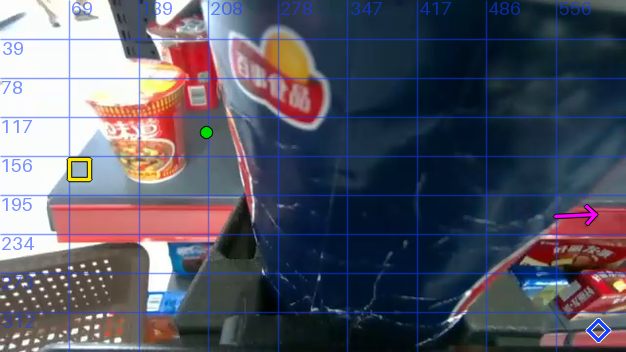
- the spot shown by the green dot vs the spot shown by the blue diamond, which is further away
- the spot shown by the blue diamond
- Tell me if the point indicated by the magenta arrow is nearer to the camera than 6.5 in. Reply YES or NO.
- NO
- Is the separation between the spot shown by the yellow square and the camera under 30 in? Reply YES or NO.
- YES
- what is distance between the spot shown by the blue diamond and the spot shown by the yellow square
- around 38.4 in
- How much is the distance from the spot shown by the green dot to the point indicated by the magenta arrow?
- around 18.0 in
